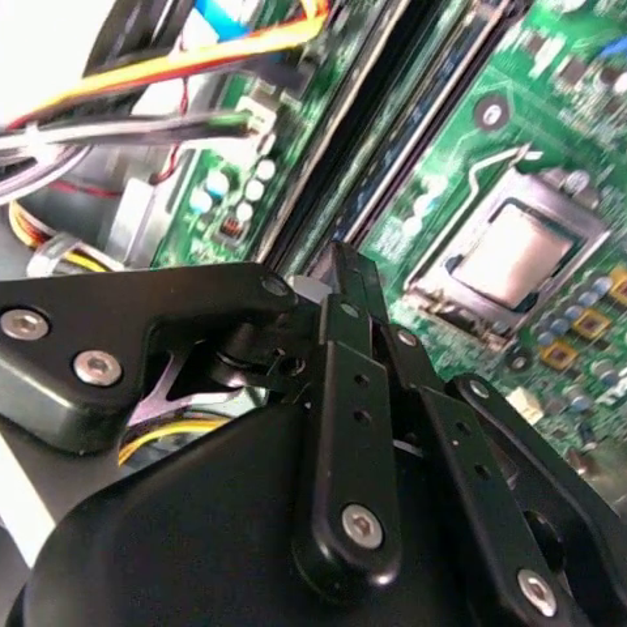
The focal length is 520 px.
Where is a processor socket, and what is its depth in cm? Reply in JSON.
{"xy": [525, 238], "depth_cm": 18.6}
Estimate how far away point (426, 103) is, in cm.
16.9
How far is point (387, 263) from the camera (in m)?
0.203
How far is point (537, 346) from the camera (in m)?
0.214
